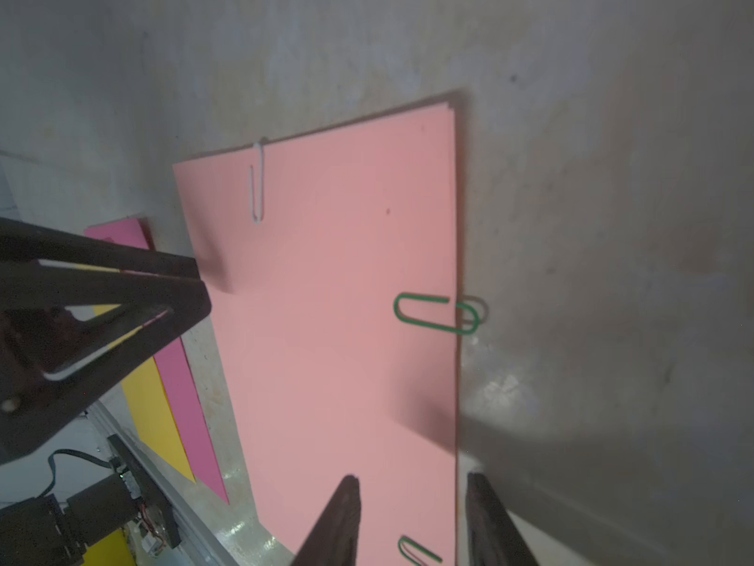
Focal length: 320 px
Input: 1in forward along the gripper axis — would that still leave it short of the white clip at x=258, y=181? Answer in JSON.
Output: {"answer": true}
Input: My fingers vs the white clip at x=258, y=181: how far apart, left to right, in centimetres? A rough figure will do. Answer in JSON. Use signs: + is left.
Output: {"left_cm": 6}
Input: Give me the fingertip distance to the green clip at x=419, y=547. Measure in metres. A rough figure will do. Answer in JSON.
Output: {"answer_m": 0.04}
